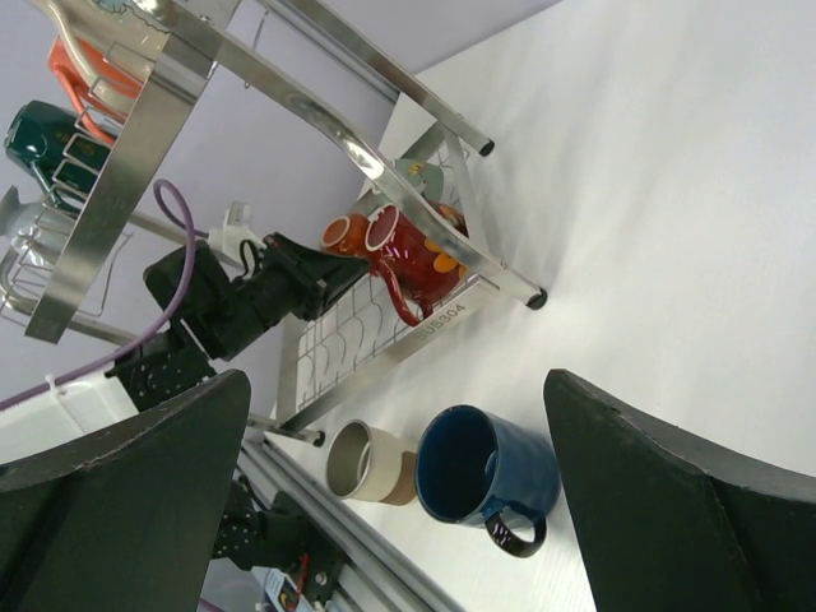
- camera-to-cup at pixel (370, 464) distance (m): 0.464
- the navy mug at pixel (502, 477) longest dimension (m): 0.115
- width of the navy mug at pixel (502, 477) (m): 0.081
